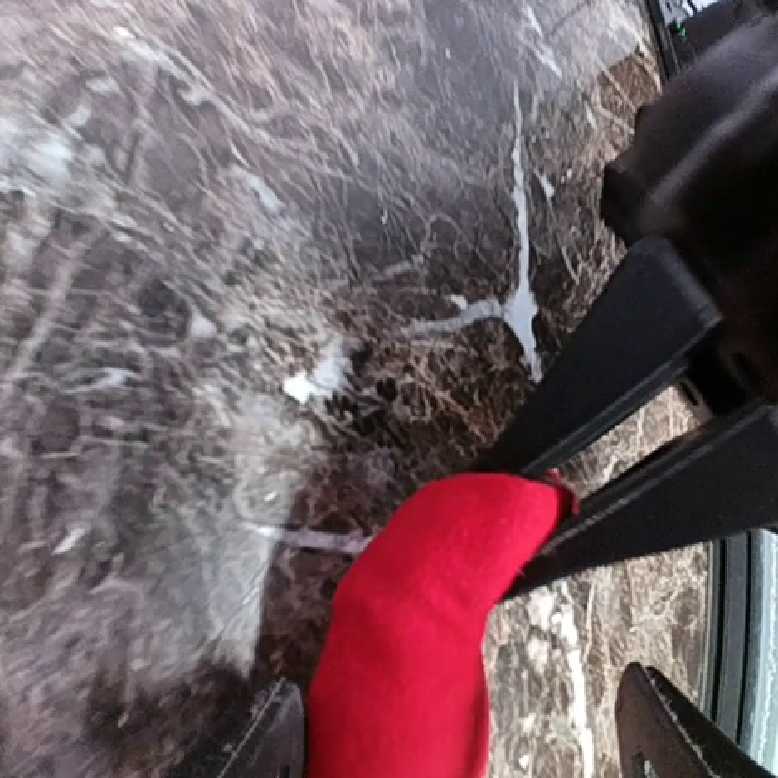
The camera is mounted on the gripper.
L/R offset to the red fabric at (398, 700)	1.1 cm left.
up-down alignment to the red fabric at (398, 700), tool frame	0.6 cm up.
